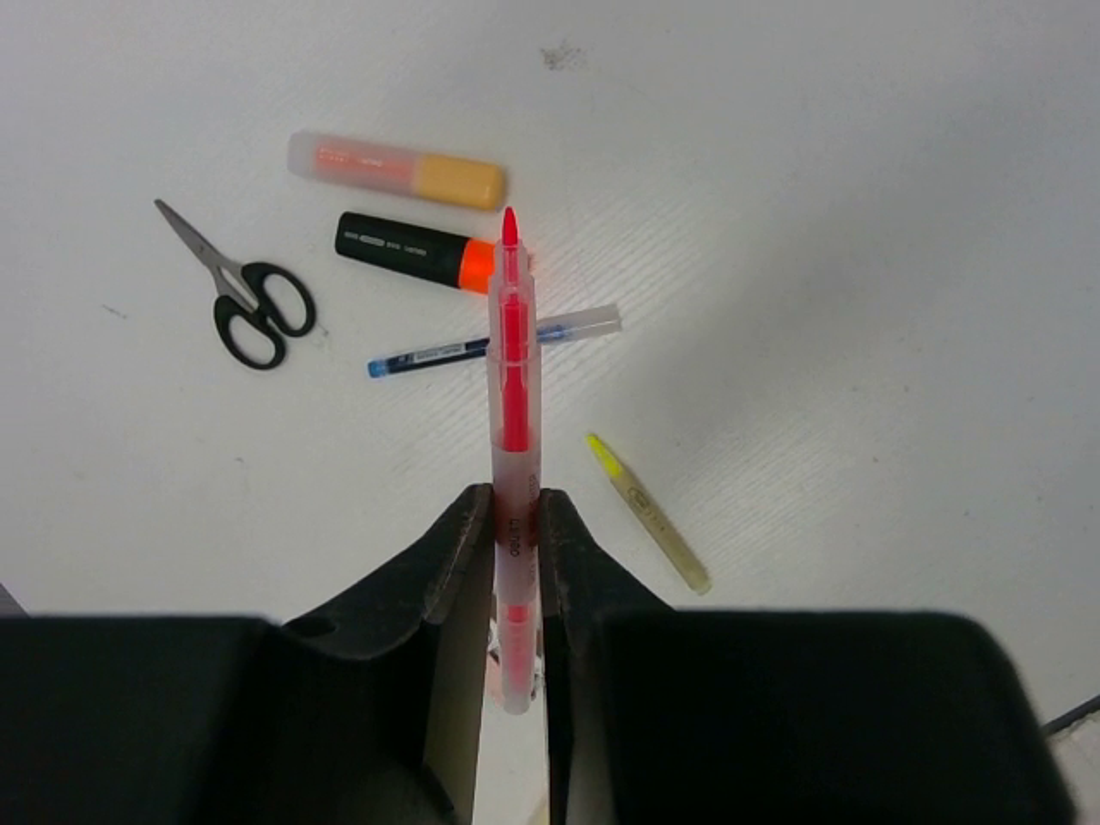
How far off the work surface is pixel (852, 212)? 0 millimeters.
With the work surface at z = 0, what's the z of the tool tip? 220 millimeters.
